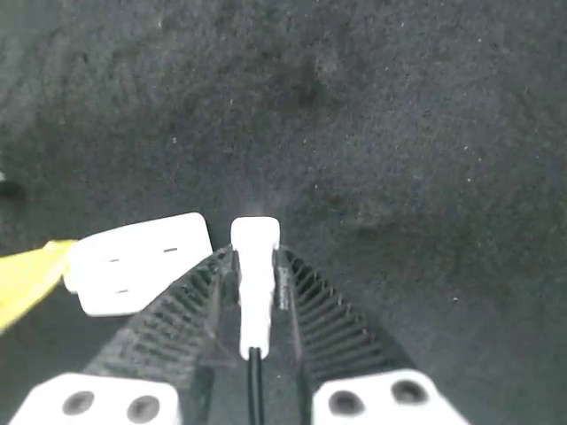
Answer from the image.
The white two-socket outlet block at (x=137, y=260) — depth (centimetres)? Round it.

15 centimetres

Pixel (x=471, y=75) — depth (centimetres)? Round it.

15 centimetres

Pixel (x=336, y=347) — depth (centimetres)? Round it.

9 centimetres

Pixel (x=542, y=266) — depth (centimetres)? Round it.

16 centimetres

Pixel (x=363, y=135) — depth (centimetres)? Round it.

15 centimetres

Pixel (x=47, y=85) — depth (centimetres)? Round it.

15 centimetres

